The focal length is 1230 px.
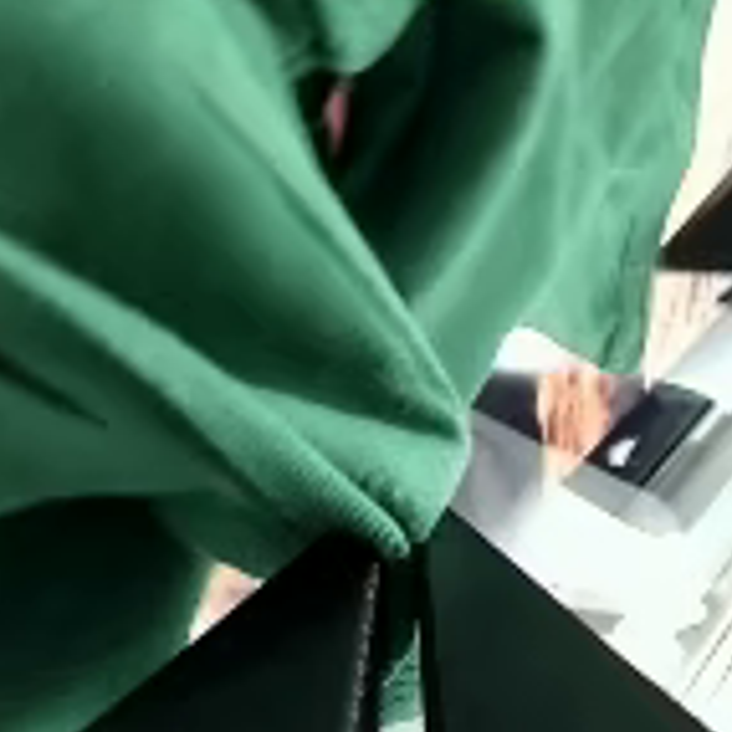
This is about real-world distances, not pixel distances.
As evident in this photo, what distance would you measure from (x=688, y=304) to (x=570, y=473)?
107 mm

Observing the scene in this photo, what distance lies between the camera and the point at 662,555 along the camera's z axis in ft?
1.807

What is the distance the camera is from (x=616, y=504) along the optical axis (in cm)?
51.7

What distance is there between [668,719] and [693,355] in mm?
467

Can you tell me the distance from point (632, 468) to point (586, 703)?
424 millimetres

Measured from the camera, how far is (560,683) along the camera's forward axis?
0.114 m

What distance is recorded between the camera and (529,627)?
0.126 meters

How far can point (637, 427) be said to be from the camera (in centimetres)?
52.3

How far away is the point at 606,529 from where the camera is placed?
51.2 cm

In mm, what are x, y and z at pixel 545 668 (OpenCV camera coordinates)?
(17, 29, 117)

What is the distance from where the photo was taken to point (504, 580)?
138mm

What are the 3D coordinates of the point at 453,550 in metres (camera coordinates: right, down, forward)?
(0.010, 0.022, 0.147)

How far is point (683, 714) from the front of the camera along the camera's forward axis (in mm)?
111

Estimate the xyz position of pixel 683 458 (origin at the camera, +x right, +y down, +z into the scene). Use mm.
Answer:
(145, 42, 559)

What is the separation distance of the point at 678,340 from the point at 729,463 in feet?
0.301

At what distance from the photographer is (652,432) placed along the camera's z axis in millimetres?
534
